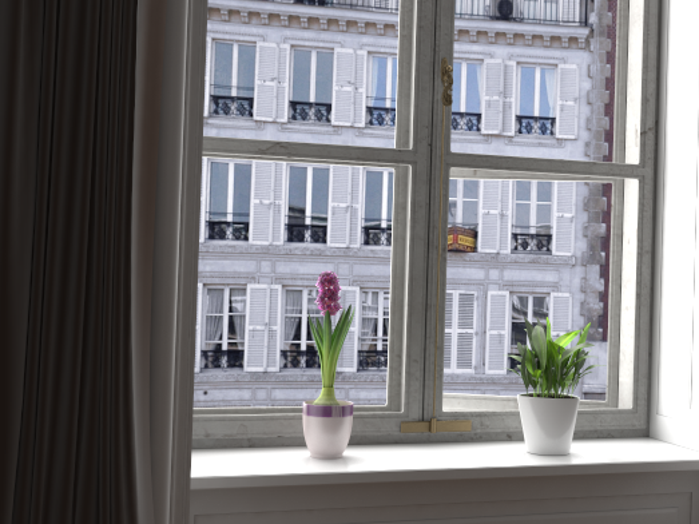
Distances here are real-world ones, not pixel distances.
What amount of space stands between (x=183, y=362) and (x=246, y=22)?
3.92 metres

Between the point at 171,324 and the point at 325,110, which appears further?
the point at 325,110

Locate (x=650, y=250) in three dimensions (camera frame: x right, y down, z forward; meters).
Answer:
(0.90, -0.03, 3.47)

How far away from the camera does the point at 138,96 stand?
2284 millimetres

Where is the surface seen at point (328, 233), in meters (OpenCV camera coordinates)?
(-0.11, -0.15, 6.18)

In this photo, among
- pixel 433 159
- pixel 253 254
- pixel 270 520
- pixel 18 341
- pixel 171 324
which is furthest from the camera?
pixel 253 254

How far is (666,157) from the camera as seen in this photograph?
11.3ft

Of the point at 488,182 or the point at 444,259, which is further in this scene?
the point at 488,182

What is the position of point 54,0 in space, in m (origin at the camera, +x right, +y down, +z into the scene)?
(-0.56, -0.49, 2.27)

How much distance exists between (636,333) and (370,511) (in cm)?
105

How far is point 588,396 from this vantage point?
6.35 metres

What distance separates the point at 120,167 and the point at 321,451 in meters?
1.03

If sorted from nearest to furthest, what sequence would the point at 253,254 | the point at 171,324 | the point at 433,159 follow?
the point at 171,324, the point at 433,159, the point at 253,254

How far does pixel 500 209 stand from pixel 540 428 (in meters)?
3.29

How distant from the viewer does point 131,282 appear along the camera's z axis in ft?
7.53

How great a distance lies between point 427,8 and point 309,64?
2926mm

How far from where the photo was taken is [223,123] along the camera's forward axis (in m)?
6.03

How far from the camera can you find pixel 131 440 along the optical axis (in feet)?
7.62

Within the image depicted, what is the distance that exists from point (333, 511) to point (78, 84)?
3.98 ft

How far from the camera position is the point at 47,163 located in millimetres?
2271

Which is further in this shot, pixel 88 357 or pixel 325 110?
pixel 325 110

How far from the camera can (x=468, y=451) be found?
3.17 meters

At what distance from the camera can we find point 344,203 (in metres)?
6.19
